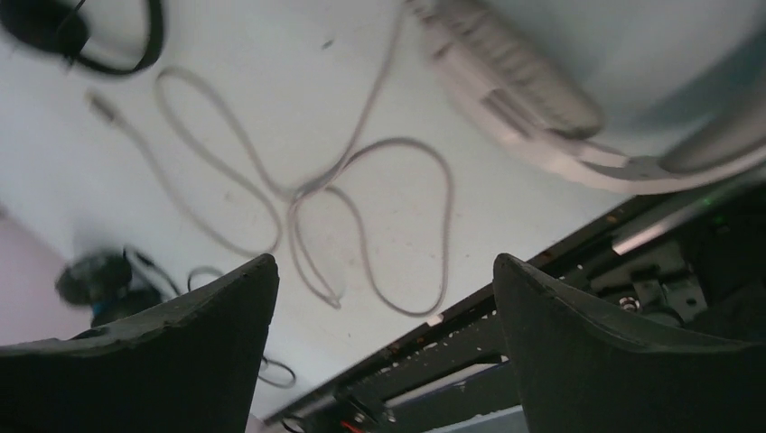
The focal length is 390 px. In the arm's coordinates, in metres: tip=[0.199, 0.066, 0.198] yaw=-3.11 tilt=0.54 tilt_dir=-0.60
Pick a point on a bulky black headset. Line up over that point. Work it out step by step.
Bulky black headset: pixel (43, 23)
Going straight down, the gripper lands at: (495, 115)
Error right in the image ≈ -0.418 m
Error up in the image ≈ 0.056 m
Image right, in the arm's axes = (cos(yaw), sin(yaw)) = (cos(-3.11), sin(-3.11)) = (-1.000, -0.032)
Image up, in the arm's axes = (-sin(yaw), cos(yaw)) = (0.032, -1.000)
Move = error right × image right + error up × image up = -0.418 × (-1.000, -0.032) + 0.056 × (0.032, -1.000) = (0.420, -0.043) m
New position = tip + move = (0.199, 0.066) + (0.420, -0.043) = (0.619, 0.023) m
Distance to move = √(0.420² + (-0.043)²) = 0.422 m
Lined up before moving (within 0.02 m)? 0.422 ≥ 0.02, so no
